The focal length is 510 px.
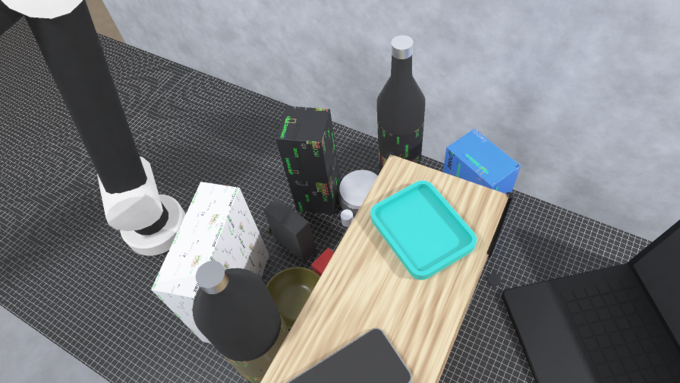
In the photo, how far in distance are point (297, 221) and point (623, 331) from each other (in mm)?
507

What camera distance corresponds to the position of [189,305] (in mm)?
645

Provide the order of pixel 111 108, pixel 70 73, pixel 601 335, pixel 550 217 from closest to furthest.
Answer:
pixel 70 73, pixel 111 108, pixel 601 335, pixel 550 217

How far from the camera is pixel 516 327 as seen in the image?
2.473 feet

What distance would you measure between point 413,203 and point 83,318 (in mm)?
577

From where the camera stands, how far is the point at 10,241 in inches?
36.69

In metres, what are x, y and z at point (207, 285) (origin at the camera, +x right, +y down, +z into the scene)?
(-0.132, 0.094, 0.505)

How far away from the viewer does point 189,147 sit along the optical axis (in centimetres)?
102.2

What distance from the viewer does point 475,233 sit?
661mm

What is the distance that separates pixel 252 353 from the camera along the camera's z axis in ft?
1.966

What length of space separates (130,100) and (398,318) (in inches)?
32.09

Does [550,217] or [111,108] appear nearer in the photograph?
[111,108]

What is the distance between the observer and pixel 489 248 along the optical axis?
81.1cm

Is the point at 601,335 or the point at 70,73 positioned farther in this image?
the point at 601,335

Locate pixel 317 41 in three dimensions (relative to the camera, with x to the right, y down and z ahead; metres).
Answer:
(-0.055, -0.369, 1.245)

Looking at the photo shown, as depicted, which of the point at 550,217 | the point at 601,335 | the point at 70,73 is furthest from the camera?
the point at 550,217

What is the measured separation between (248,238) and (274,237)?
0.405 ft

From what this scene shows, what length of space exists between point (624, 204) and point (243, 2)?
102.7cm

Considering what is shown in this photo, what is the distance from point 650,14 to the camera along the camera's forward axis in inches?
31.33

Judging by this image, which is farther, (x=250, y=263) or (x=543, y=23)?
(x=543, y=23)

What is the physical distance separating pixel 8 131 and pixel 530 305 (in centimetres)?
110.0

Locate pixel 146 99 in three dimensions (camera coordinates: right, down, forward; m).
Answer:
(-0.425, -0.201, 1.111)

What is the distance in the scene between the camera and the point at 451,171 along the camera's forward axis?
796 millimetres
